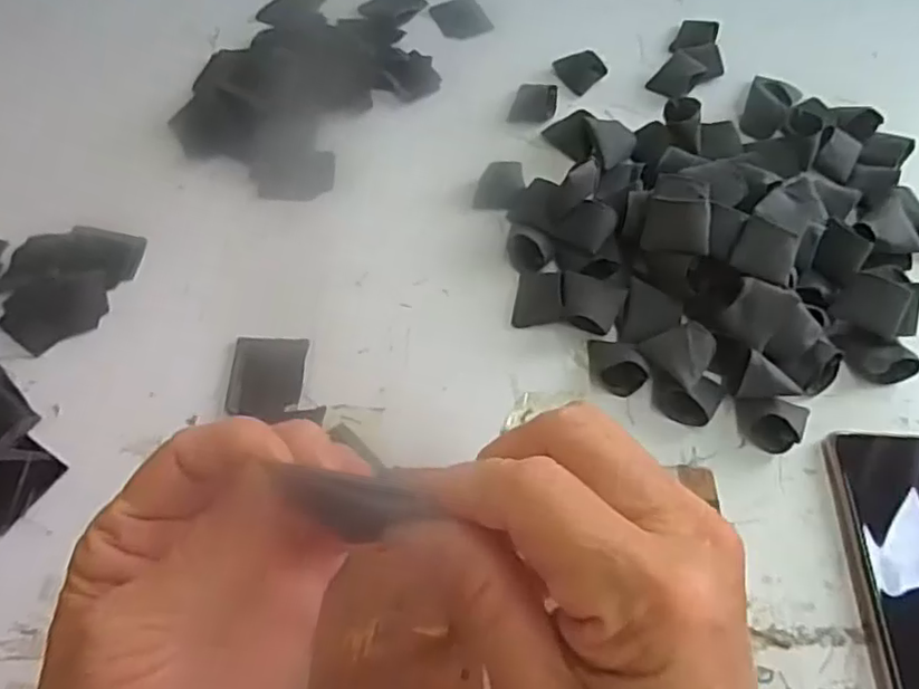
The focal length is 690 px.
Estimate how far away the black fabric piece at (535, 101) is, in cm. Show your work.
Endpoints: (510, 106), (557, 106)
Real size ≈ 4.0 cm
Apparent size = 557 - 510 = 47 px
Distance from the camera = focal length × real size / apparent size = 690 × 4.0 / 47 = 58.7 cm
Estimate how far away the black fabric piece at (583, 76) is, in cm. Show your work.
Endpoints: (562, 84), (596, 53)
Real size ≈ 4.1 cm
Apparent size = √((596 - 562)² + (84 - 53)²) = 46 px
Distance from the camera = focal length × real size / apparent size = 690 × 4.1 / 46 = 61.5 cm
